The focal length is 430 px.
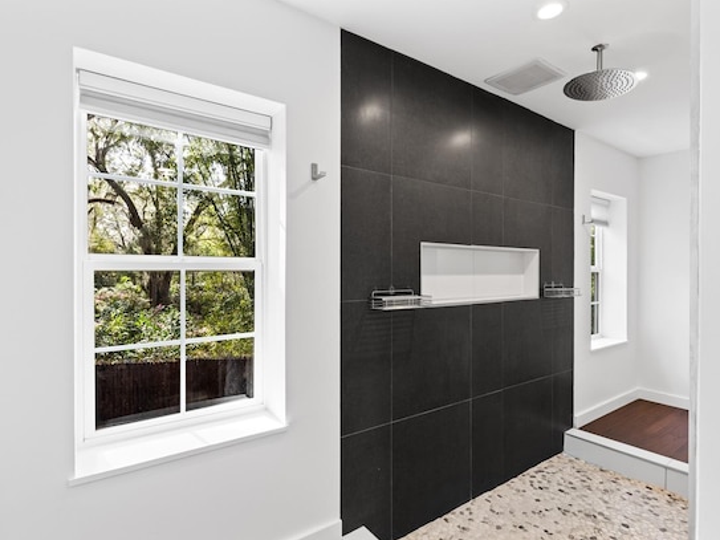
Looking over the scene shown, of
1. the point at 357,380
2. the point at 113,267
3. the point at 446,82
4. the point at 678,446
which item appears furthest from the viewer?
the point at 678,446

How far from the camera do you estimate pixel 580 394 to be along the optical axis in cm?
351

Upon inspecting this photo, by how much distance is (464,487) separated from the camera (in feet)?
8.51

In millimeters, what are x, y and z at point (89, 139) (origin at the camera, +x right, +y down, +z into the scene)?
(-1049, -503, 1631)

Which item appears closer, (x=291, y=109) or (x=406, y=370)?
(x=291, y=109)

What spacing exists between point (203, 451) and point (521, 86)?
254cm

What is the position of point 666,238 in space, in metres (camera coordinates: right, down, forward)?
(3.01, -0.31, 4.28)

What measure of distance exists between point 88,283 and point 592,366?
3760 mm

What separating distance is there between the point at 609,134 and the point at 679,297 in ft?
5.79

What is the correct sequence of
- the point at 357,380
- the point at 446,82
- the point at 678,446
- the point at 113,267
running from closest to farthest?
the point at 113,267
the point at 357,380
the point at 446,82
the point at 678,446

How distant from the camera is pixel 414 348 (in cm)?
234

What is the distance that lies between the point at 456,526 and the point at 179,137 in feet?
8.01

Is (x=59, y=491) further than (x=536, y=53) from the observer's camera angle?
No

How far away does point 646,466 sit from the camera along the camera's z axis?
2.84 m

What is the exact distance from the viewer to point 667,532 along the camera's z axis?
7.59 feet

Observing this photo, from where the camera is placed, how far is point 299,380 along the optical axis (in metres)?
1.91

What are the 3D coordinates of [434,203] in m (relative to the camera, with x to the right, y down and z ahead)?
(0.42, -0.38, 2.46)

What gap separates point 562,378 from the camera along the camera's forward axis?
3321mm

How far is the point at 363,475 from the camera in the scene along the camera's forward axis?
6.96 ft

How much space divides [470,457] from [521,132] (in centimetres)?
220

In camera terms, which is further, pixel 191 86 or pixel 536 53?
pixel 536 53

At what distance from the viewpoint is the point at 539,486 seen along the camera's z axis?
2.77 m

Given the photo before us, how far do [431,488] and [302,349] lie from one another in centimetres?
120
